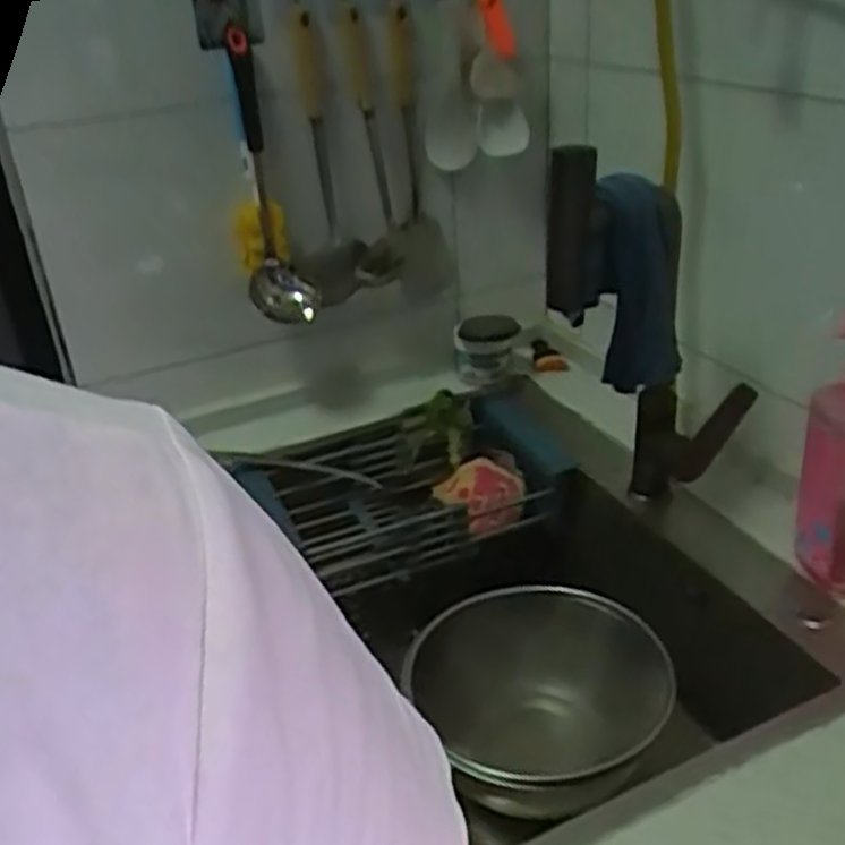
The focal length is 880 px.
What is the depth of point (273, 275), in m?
0.965
